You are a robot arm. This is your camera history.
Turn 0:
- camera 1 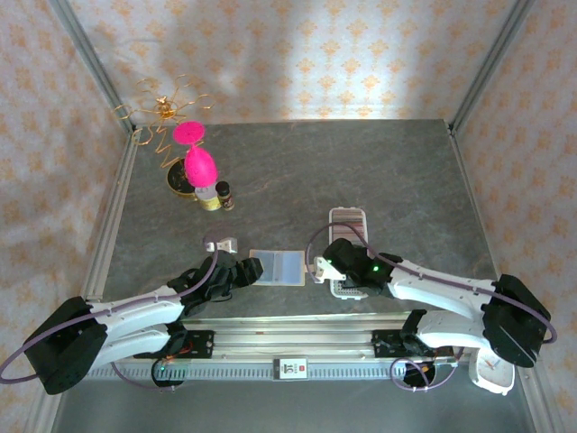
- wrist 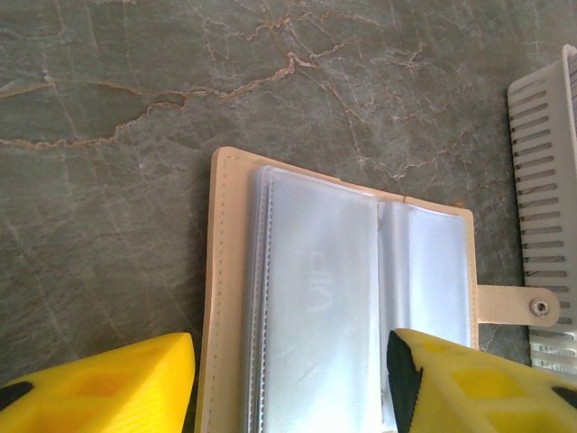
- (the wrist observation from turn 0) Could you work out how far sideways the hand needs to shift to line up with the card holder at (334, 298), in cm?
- 1.6 cm right.
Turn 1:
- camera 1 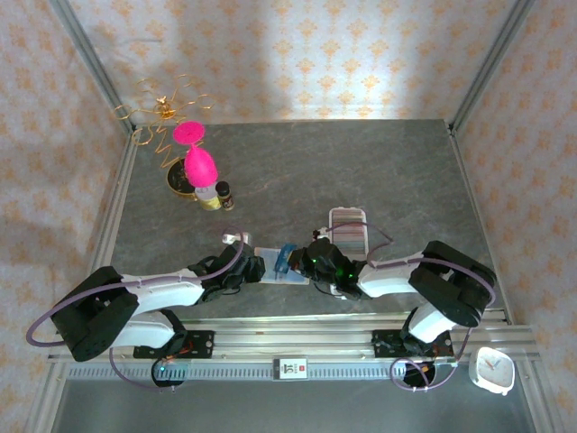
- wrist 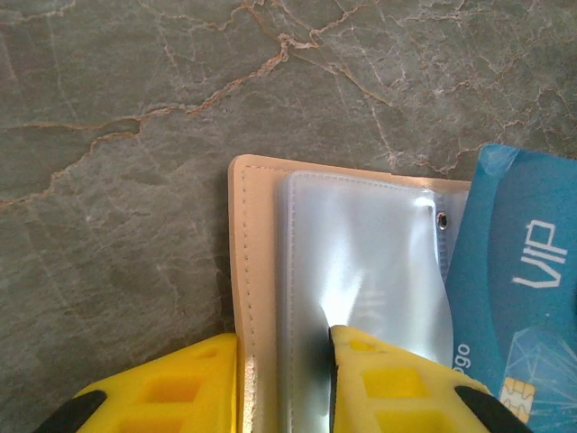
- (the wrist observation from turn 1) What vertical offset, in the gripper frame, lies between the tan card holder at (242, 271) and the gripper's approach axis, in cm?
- 1.8 cm up.
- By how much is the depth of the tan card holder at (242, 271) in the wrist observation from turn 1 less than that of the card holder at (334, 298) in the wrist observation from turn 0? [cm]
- 3.1 cm.
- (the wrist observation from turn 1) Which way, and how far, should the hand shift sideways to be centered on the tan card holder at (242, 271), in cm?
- 1.3 cm left.
